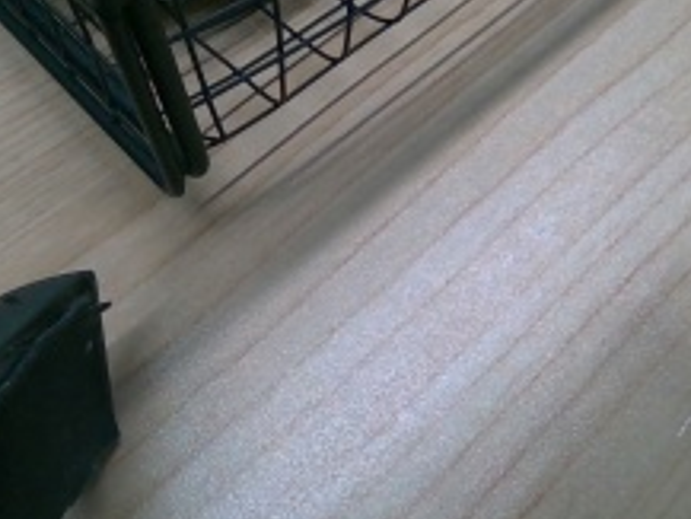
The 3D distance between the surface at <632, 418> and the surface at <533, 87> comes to 0.06 m.
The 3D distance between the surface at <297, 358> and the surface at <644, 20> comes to 0.09 m.
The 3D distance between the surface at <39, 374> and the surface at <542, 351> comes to 0.07 m.
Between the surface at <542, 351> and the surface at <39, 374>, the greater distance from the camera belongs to the surface at <542, 351>.
